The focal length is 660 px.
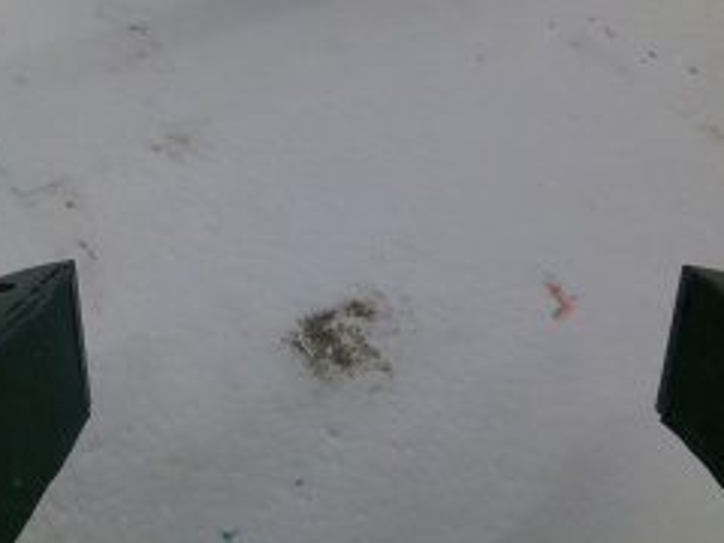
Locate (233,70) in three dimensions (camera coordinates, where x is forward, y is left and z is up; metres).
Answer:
(0.200, 0.040, 0.063)

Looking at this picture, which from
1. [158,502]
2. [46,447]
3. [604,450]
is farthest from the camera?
[604,450]

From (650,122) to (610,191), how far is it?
3.9cm

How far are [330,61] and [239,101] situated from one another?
0.035m

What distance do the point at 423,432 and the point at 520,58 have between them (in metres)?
0.141

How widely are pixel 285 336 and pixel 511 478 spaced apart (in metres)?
0.056

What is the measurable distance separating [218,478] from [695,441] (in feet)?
0.272

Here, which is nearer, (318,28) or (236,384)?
(236,384)

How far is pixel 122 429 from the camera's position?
5.10 inches

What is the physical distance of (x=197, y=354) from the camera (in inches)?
5.60

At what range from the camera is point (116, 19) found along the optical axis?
20.8cm

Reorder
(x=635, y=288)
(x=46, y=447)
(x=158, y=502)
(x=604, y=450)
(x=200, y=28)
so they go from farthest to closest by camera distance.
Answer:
(x=200, y=28) > (x=635, y=288) > (x=604, y=450) > (x=158, y=502) > (x=46, y=447)

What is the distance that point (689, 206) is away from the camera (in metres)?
0.193

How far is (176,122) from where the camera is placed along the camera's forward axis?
7.21 inches

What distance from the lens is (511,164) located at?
0.193 m

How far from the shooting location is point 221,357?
0.143 metres

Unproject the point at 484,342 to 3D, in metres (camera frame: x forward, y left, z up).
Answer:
(0.156, -0.028, -0.016)

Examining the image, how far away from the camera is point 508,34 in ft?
0.762

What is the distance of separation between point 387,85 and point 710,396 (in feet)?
0.467

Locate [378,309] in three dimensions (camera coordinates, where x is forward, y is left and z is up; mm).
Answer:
(157, -4, -9)

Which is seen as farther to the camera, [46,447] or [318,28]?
[318,28]

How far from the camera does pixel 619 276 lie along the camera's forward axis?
174 mm

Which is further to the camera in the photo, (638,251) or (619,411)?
(638,251)
